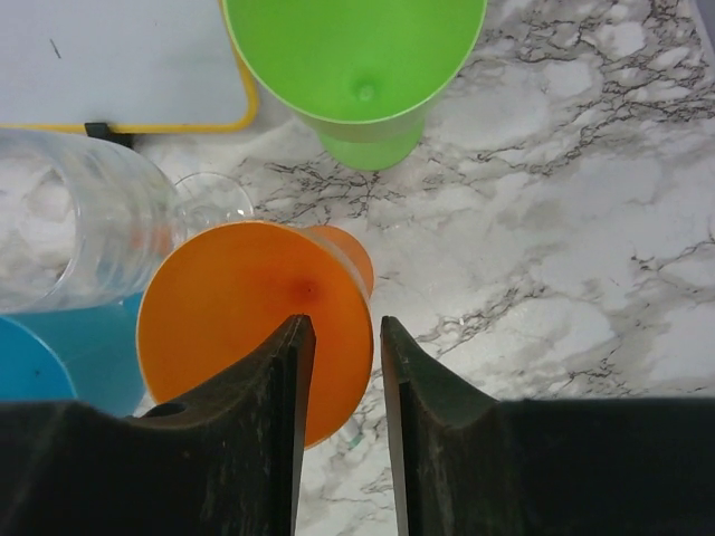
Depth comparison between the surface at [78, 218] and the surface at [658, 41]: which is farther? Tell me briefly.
the surface at [658, 41]
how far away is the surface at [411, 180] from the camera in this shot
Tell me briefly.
Around 30.2 cm.
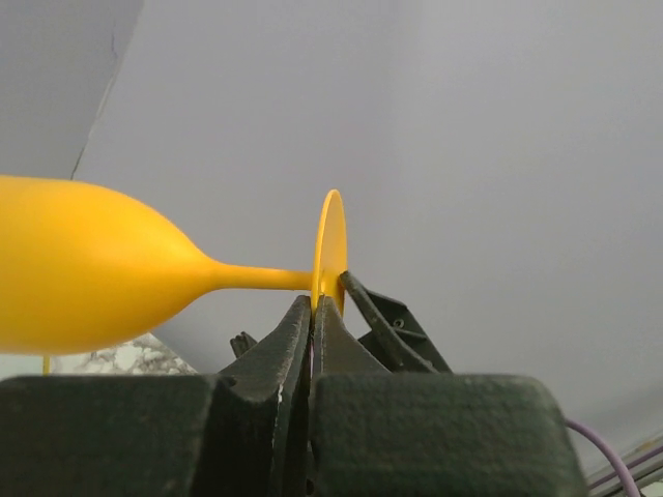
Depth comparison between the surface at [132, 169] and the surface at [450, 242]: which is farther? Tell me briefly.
the surface at [132, 169]
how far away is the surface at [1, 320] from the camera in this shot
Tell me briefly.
Around 11.5 cm.
